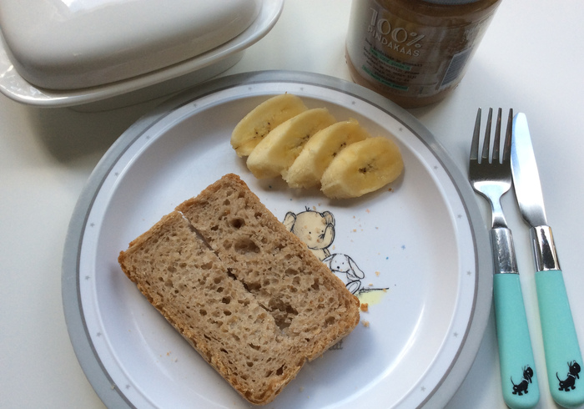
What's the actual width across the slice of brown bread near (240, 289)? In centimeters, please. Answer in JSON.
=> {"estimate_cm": 7.2}
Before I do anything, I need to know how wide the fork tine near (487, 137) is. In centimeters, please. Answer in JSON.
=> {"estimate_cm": 0.3}
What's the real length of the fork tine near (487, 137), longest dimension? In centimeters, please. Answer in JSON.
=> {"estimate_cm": 2.8}
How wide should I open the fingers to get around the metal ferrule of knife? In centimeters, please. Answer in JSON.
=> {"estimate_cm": 1.1}
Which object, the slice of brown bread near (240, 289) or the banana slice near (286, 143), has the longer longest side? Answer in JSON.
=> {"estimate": "slice of brown bread"}
